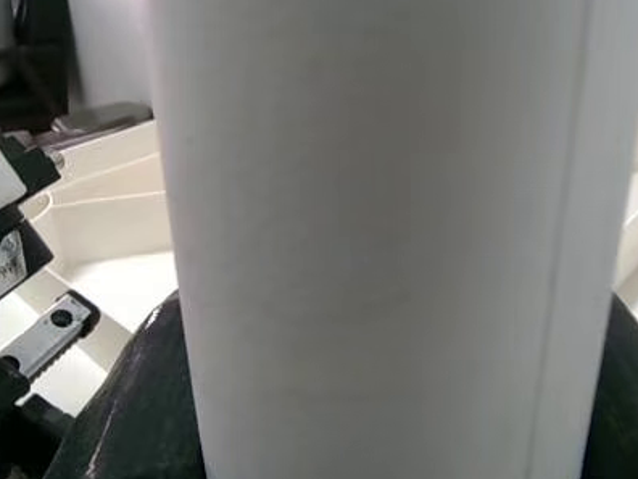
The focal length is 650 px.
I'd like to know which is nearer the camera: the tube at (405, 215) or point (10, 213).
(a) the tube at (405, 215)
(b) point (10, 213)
a
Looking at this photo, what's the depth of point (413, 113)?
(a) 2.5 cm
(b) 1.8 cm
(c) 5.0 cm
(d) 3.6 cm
c
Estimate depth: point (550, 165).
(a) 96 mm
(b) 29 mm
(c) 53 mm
c
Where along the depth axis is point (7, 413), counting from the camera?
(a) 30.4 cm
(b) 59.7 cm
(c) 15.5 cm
c
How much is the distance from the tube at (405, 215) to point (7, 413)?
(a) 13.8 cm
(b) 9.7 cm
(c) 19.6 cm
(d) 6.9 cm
a
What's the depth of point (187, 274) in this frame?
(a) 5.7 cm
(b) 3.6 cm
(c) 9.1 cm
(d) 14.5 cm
a
